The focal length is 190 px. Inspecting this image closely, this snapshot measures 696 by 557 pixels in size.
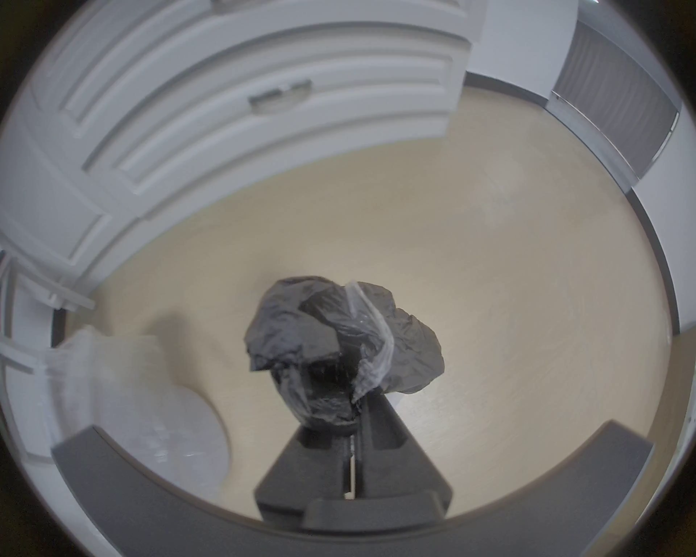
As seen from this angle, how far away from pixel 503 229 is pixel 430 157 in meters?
0.226

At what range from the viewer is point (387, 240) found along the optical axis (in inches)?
11.58

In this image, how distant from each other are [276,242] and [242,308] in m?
0.121

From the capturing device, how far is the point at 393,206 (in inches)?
12.54

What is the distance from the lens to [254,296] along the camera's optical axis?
271 millimetres

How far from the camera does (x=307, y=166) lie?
0.363 metres

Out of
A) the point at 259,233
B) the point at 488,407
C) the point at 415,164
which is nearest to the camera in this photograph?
the point at 488,407

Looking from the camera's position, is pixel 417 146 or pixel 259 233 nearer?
pixel 259 233

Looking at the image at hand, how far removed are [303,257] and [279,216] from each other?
10.4 centimetres

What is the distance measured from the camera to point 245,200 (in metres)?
0.345

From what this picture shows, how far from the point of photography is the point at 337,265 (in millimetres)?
283

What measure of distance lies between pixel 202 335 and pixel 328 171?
38.4 centimetres

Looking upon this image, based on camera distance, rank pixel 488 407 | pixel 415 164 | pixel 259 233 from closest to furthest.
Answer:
1. pixel 488 407
2. pixel 259 233
3. pixel 415 164

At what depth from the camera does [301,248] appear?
0.975ft

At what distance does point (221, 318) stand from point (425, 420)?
33.3 cm

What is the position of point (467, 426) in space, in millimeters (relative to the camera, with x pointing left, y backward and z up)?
(-167, -191, -204)

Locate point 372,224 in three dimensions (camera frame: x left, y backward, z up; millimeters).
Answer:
(-43, -306, 91)

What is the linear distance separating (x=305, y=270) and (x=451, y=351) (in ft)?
0.795

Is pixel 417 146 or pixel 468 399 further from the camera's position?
pixel 417 146

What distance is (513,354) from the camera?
21.9 centimetres

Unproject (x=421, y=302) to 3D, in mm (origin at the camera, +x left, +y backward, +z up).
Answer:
(-105, -256, -34)

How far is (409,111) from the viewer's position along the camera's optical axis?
0.299 metres

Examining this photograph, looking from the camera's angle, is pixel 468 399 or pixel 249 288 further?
pixel 249 288
